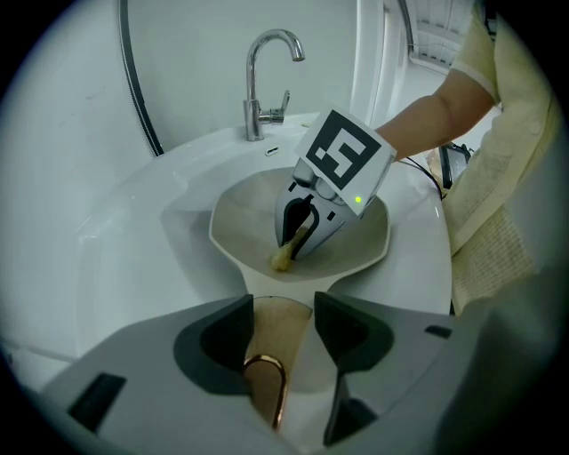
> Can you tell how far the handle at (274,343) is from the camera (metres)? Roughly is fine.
0.08
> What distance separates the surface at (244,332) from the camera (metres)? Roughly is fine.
0.07
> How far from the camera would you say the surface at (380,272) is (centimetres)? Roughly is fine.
13
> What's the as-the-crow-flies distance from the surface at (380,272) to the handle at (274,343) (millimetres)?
130
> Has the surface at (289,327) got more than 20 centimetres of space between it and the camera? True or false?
False.
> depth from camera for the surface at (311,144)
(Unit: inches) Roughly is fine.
5
